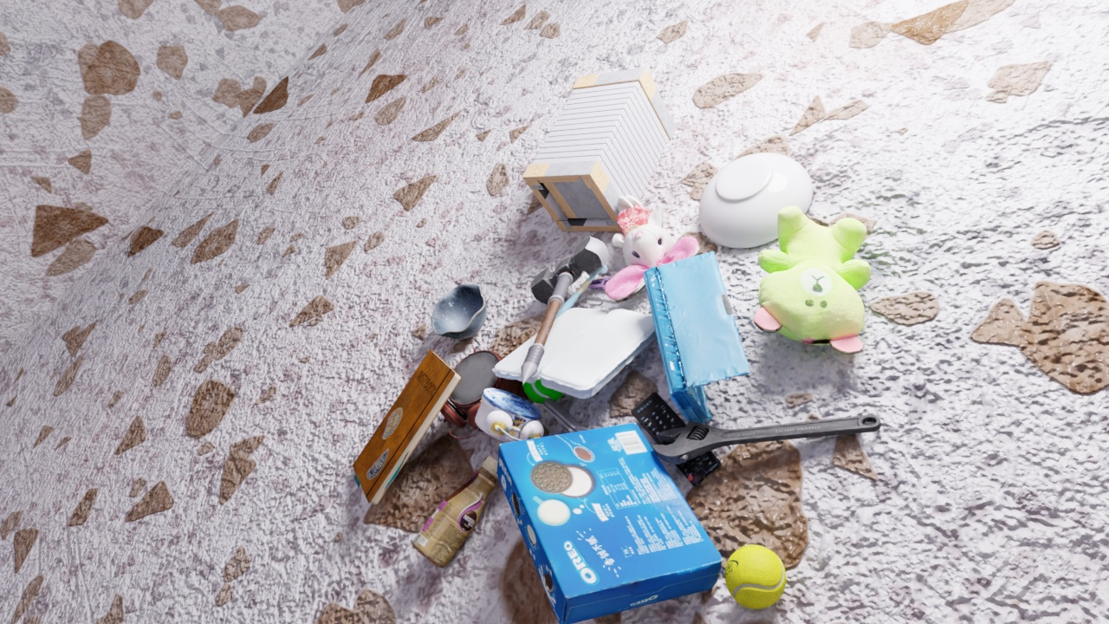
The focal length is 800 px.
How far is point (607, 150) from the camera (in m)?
1.325
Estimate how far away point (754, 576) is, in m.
0.835
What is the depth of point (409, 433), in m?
1.251
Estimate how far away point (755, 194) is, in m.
1.182
